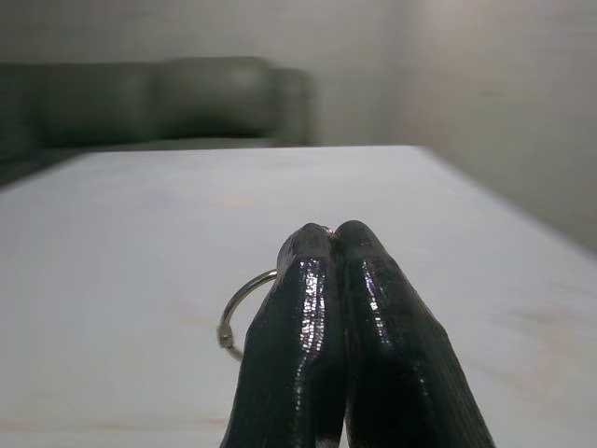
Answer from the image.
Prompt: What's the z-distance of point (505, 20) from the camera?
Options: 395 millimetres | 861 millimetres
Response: 861 millimetres

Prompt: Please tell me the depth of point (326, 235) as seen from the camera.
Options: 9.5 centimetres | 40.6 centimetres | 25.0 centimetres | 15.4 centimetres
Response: 9.5 centimetres

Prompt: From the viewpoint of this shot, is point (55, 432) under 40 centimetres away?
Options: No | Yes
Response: Yes

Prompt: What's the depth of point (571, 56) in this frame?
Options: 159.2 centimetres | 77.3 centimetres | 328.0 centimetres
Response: 77.3 centimetres

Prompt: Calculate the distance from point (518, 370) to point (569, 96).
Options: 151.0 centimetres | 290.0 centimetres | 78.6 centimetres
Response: 78.6 centimetres

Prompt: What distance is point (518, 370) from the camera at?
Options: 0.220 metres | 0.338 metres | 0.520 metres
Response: 0.220 metres

